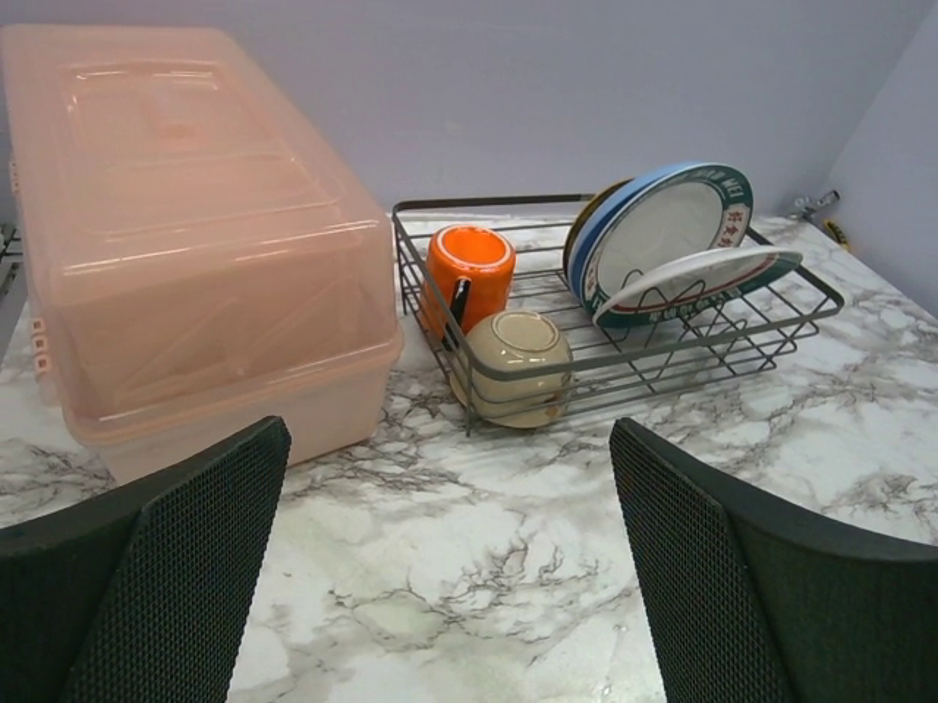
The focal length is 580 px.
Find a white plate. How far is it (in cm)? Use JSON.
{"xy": [669, 299], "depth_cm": 58.9}
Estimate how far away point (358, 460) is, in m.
0.472
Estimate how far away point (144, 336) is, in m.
0.311
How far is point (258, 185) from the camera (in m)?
0.359
